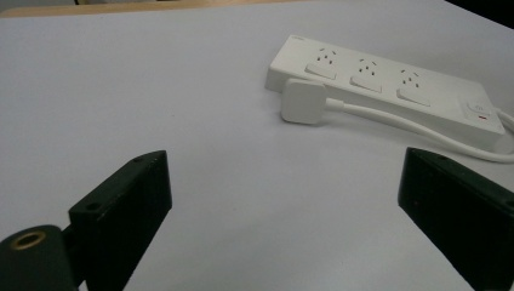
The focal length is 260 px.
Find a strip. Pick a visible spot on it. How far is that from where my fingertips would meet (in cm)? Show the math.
Where the fingertips would meet: pixel (279, 163), depth ≈ 11.4 cm
Strip: pixel (388, 85), depth ≈ 25.5 cm
Ahead = object depth - fingertip depth = 25.5 - 11.4 = 14.1 cm
Right of the fingertips ≈ 11.8 cm
Down from the fingertips ≈ -6.6 cm
Straight-line distance = sqrt(ahead^2 + right^2 + down^2) = sqrt(14.1^2 + 11.8^2 + (-6.6)^2) = 19.5 cm
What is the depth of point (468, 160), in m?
0.232
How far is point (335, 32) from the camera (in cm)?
39.2
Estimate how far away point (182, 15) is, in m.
0.378
